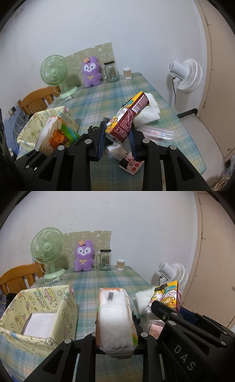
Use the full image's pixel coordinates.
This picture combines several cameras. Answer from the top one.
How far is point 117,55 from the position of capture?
0.632m

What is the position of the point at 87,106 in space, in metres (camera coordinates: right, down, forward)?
(-0.137, 0.026, 0.415)

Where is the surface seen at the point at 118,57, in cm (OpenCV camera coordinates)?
(1.2, -33.8, 63.9)

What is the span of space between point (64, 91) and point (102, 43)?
489 millimetres

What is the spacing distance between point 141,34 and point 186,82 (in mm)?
489

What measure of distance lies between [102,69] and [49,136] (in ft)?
2.190

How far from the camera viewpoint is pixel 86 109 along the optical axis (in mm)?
395

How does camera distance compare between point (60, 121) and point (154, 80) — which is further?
point (154, 80)

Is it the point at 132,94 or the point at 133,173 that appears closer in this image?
the point at 133,173

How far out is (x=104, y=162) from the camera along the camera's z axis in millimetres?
180

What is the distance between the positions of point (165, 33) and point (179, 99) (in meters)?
0.747

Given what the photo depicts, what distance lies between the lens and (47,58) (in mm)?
410

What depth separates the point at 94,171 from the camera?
0.527ft

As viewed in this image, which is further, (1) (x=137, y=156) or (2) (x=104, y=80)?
(2) (x=104, y=80)

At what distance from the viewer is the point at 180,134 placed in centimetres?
18.6

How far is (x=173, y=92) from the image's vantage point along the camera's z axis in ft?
2.183

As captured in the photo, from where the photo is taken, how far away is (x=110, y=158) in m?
0.187

